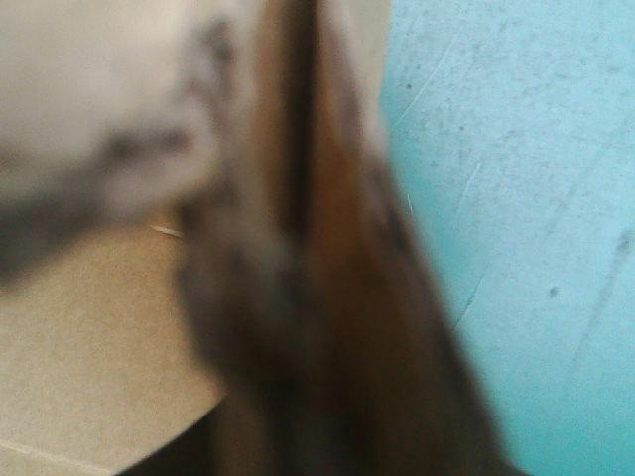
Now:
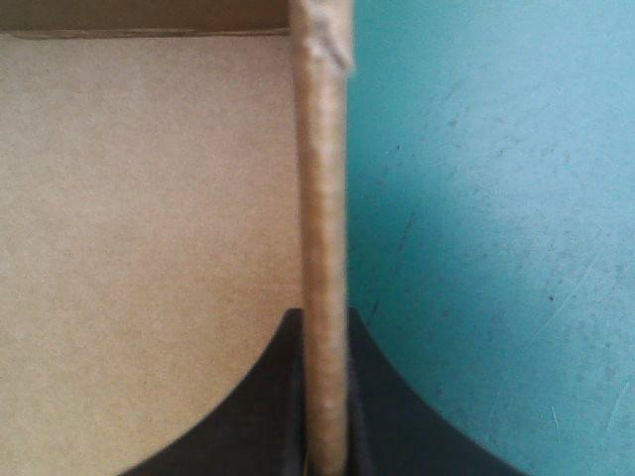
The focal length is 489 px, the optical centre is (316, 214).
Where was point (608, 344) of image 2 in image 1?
[462, 127]
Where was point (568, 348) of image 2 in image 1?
[424, 136]
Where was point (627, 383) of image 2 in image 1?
[478, 163]
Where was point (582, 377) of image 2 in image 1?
[437, 163]
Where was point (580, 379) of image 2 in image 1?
[435, 165]
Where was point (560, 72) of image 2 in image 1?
out of view
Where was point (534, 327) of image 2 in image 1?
[392, 118]
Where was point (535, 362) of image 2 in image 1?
[393, 153]
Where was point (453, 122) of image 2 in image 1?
out of view
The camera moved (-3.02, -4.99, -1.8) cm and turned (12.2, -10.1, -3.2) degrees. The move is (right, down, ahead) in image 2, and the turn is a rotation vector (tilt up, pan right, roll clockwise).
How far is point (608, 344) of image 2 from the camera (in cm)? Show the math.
Same point in image 1: (462, 127)
Lens distortion: small
Without the rotation = (462, 127) rotated by (-12.2, 10.1, 3.2) degrees = (562, 241)
Disparity in y = 241 − 344 = -103 px
Pixels from centre = 241 − 214 = 27 px
Depth = (focal length × move down − pixels from centre × move ahead) / disparity = (489 × (-4.99) − 27 × (-1.8)) / (-103) = (-2440.11 − (-48.6)) / (-103) = -2391.51 / (-103) = 23.2 cm
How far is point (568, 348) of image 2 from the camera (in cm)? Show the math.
Same point in image 1: (424, 136)
Lens distortion: small
Without the rotation = (424, 136) rotated by (-12.2, 10.1, 3.2) degrees = (519, 249)
Disparity in y = 249 − 348 = -99 px
Pixels from centre = 249 − 214 = 35 px
Depth = (focal length × move down − pixels from centre × move ahead) / disparity = (489 × (-4.99) − 35 × (-1.8)) / (-99) = (-2440.11 − (-63)) / (-99) = -2377.11 / (-99) = 24.0 cm
